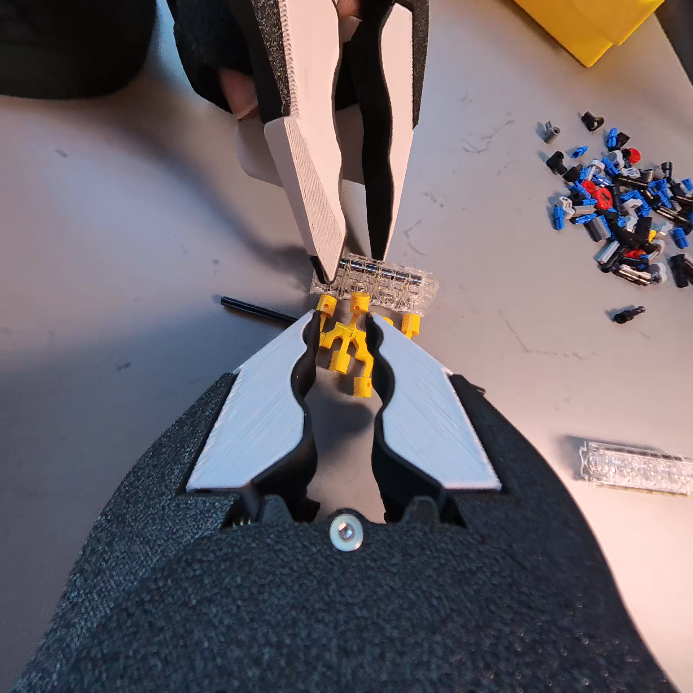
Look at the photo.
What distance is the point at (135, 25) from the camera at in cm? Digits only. 16.7
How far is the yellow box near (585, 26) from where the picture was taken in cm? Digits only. 22.7
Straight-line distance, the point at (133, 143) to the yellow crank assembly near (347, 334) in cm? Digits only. 16.0
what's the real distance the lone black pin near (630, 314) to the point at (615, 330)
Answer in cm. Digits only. 1.2
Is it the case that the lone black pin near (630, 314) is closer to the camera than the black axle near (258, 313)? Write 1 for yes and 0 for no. 0
